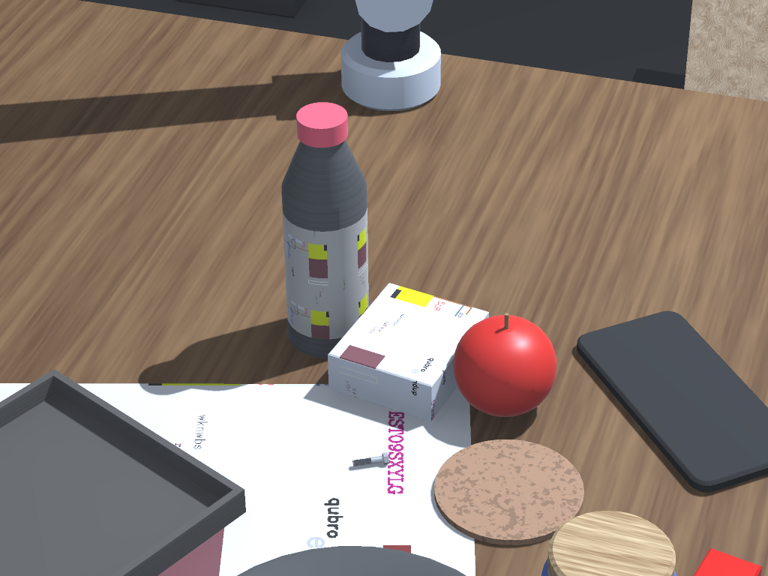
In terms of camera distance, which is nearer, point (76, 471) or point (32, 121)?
point (76, 471)

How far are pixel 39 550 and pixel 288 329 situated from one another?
0.768ft

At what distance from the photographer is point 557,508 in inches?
44.10

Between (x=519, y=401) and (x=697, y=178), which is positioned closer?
(x=519, y=401)

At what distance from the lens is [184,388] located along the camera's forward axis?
1.216 meters

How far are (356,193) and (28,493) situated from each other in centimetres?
25.9

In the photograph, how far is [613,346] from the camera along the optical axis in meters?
1.234

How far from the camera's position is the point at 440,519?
3.674 feet

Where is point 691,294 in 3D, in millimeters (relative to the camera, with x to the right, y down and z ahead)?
(200, 4, 1291)

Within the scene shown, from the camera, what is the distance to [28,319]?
127.4cm

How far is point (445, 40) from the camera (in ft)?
11.256

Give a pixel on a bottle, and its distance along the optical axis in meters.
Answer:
(324,232), 1.183 meters

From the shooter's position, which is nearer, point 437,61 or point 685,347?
point 685,347

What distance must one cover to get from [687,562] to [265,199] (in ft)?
1.443

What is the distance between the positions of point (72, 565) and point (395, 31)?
0.521 metres

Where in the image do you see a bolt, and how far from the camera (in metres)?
[372,460], 1.154 metres

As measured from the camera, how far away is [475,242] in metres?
1.340

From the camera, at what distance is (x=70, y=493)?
1.135 meters

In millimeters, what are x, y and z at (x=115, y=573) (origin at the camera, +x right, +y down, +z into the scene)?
(-144, 153, 1063)
